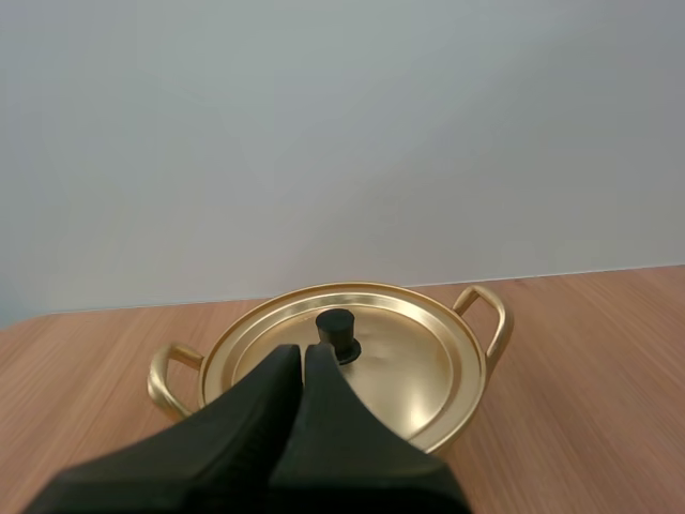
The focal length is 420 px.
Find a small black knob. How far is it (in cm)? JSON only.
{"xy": [336, 332], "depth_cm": 24.0}
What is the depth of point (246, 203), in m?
0.400
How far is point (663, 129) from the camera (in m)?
0.389
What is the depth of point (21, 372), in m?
0.362
